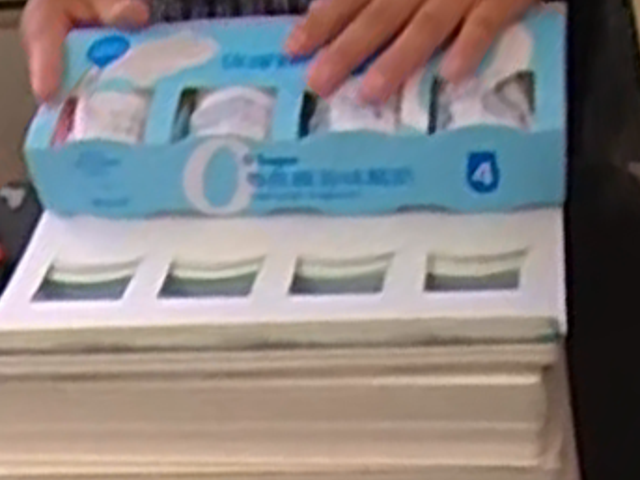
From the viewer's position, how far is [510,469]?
56.3cm

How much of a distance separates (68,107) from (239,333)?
0.648 feet

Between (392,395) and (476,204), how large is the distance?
142 millimetres

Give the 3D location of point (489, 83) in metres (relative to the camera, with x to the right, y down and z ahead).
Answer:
(0.083, -0.077, 0.681)

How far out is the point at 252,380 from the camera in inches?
22.67

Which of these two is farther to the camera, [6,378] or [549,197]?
[549,197]

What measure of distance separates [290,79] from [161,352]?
173 millimetres

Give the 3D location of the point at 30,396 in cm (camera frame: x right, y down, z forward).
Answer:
(-12.5, 6.8, 58.8)

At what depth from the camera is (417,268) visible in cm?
65.7

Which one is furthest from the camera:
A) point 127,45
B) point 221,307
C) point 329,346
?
point 127,45

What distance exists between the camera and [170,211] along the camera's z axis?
69.9 cm

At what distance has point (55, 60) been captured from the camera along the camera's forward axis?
729mm

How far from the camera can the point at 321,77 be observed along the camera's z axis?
0.68 metres

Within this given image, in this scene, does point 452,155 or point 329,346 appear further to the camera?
point 452,155

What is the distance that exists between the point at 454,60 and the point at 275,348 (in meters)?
0.18

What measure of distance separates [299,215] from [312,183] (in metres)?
0.02

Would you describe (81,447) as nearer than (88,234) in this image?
Yes

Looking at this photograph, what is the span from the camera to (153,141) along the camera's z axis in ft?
2.24

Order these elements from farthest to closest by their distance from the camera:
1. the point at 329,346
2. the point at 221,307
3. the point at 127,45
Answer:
the point at 127,45
the point at 221,307
the point at 329,346

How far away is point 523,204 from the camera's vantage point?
0.67m

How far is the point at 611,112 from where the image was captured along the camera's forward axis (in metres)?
0.86

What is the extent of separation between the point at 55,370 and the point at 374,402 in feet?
0.45

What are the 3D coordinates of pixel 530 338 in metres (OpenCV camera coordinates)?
(0.085, 0.040, 0.557)
